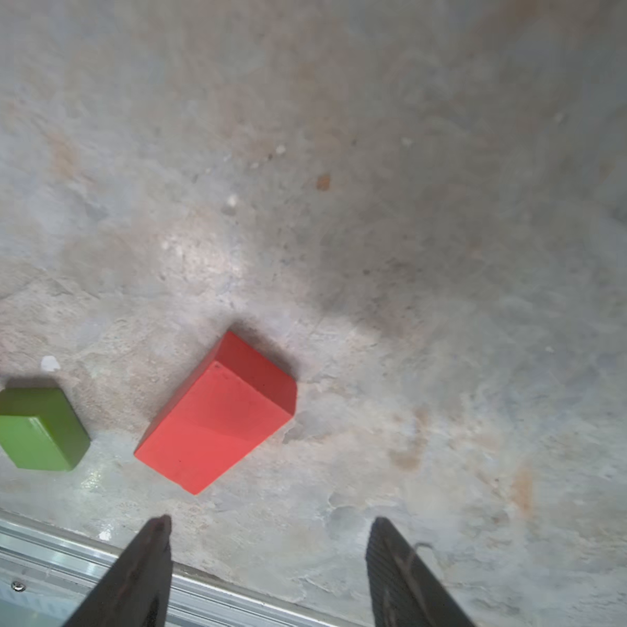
Which way is the tilted red block, left or right of the gripper jaws? -> Left, that's it.
In the gripper frame, what's the up/down move from the current aim to the tilted red block? -> You need 0.011 metres up.
What's the remaining forward stroke to the tilted red block? -> The tilted red block is 0.029 metres ahead.
